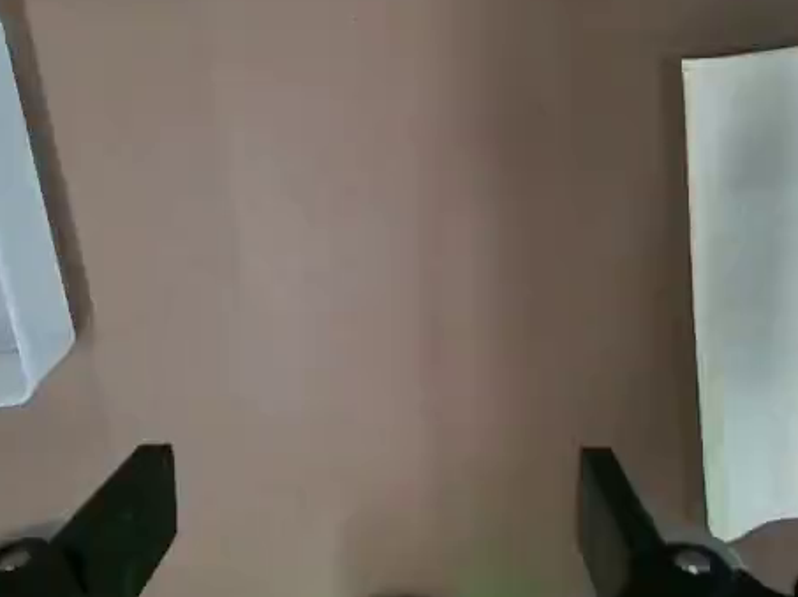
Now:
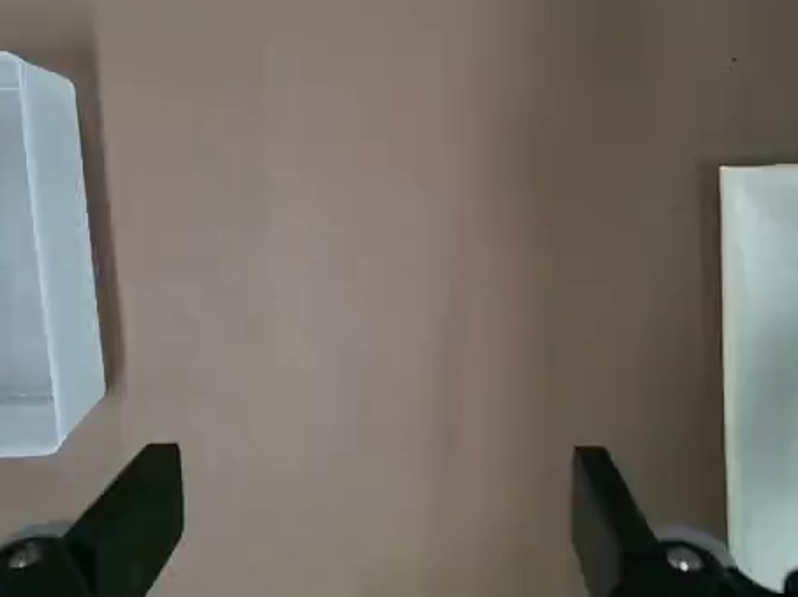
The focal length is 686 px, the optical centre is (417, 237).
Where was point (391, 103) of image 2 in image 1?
[339, 17]
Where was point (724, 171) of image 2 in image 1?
[686, 65]
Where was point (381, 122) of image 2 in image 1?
[330, 39]
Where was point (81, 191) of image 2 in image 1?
[22, 134]
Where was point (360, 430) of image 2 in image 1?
[336, 356]
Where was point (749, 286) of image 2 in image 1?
[714, 182]
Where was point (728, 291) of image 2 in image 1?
[693, 188]
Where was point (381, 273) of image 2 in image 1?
[343, 197]
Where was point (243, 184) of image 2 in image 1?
[193, 114]
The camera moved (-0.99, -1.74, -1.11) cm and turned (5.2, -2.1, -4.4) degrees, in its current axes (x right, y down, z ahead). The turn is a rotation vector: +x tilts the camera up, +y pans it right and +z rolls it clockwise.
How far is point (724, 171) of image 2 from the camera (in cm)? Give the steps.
Match in image 1: (686, 65)
Lens distortion: small
Without the rotation = (686, 65) rotated by (-5.2, 2.1, 4.4) degrees = (721, 150)
Parallax in y = 150 - 171 = -21 px
Pixels from centre = 150 - 237 = -87 px
Depth = (focal length * move down - pixels from centre * move ahead) / parallax = (686 * (-1.74) - (-87) * (-1.11)) / (-21) = (-1193.64 - 96.57) / (-21) = -1290.21 / (-21) = 61.4 cm
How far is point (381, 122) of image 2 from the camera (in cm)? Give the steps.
Match in image 1: (330, 39)
Lens distortion: small
Without the rotation = (330, 39) rotated by (-5.2, 2.1, 4.4) degrees = (370, 100)
Parallax in y = 100 - 122 = -22 px
Pixels from centre = 100 - 237 = -137 px
Depth = (focal length * move down - pixels from centre * move ahead) / parallax = (686 * (-1.74) - (-137) * (-1.11)) / (-22) = (-1193.64 - 152.07) / (-22) = -1345.71 / (-22) = 61.2 cm
